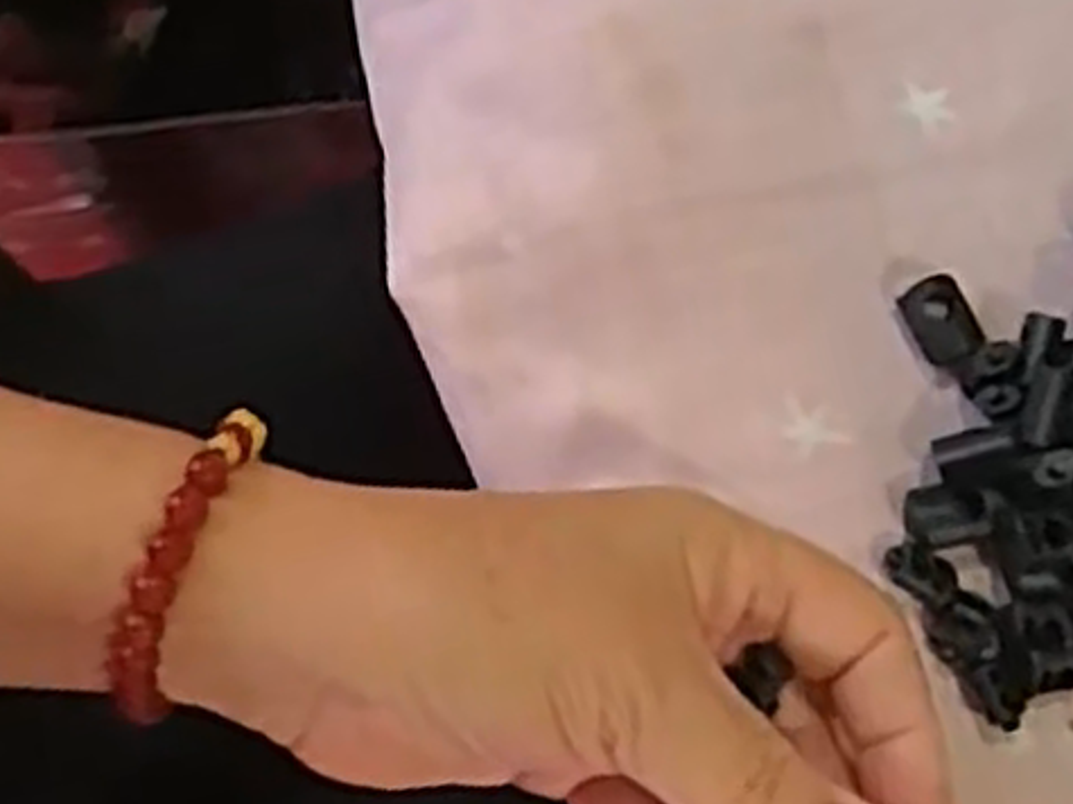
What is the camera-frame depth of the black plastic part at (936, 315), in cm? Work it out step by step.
Edge pixels: (919, 280), (965, 365)
Physical size across the line of sight ≈ 2.3 cm
Apparent size = √((965 − 919)² + (365 − 280)²) = 97 px
Focal length ≈ 1550 px
Depth = focal length × physical size ÷ apparent size = 1550 × 2.3 ÷ 97 = 36.8 cm
